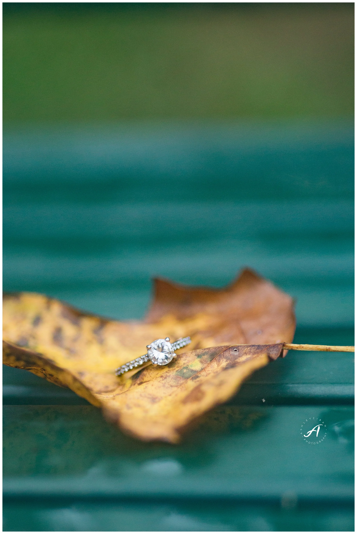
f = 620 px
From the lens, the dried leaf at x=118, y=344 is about 6.1 in away.
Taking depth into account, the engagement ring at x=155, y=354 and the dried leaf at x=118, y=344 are 0.7 in apart.
